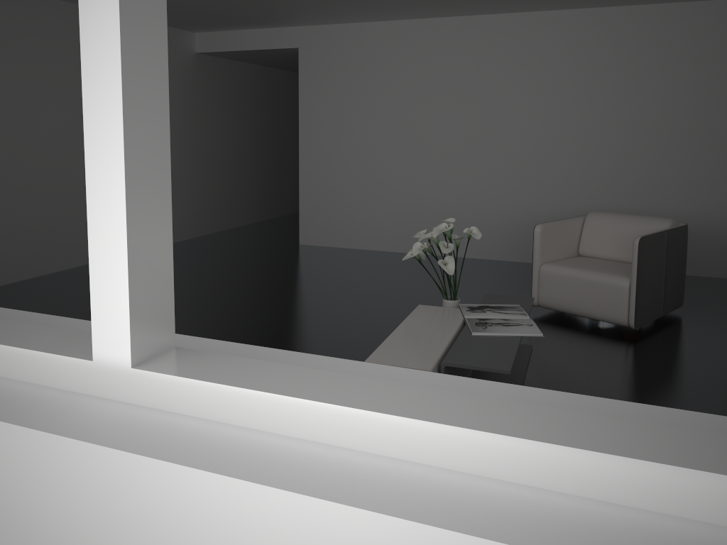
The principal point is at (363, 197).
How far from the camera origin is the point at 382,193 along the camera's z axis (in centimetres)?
688

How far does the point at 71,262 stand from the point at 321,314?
9.47ft

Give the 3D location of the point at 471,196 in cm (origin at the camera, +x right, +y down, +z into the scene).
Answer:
(113, -1, 652)

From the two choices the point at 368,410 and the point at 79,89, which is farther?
the point at 79,89

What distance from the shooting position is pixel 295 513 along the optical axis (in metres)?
1.29

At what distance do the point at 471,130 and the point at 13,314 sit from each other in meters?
5.42

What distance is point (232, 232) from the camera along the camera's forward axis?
8.18 m

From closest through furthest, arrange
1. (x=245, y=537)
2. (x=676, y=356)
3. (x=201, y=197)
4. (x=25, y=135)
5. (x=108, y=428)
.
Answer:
(x=108, y=428) < (x=245, y=537) < (x=676, y=356) < (x=25, y=135) < (x=201, y=197)

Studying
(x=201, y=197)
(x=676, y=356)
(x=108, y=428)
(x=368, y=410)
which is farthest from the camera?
(x=201, y=197)

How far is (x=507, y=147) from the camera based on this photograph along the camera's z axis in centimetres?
634

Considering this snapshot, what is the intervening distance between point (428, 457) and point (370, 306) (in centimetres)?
394

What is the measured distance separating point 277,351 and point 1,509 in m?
0.99

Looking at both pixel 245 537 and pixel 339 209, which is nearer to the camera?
pixel 245 537

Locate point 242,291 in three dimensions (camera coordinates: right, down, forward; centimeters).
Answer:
(-100, 77, 516)

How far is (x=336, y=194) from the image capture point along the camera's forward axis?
7091 mm

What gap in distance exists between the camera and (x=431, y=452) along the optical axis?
0.83 m

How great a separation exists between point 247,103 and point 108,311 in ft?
26.1

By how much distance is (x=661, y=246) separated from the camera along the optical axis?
4204 mm

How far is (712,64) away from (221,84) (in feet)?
18.3

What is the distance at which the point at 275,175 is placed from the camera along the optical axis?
9.56 meters

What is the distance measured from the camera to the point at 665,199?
5849mm

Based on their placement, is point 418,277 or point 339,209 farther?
point 339,209

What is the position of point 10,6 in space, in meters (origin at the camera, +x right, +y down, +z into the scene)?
(-2.97, -1.61, 5.25)
